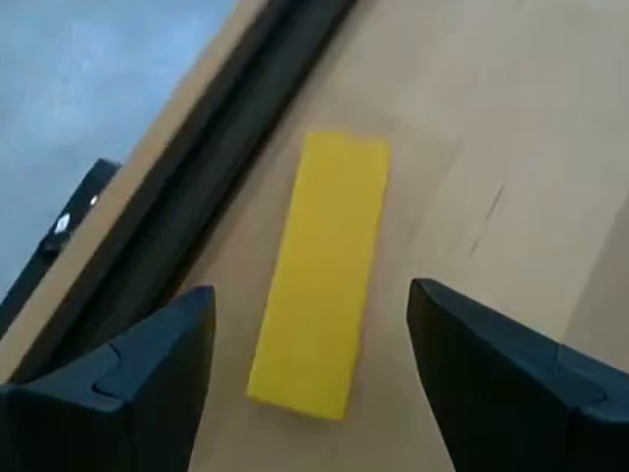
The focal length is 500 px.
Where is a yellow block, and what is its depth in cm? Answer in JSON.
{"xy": [310, 330], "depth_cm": 13.3}
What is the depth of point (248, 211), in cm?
16.0
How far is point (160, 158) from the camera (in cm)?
15.0
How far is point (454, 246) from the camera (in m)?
0.15
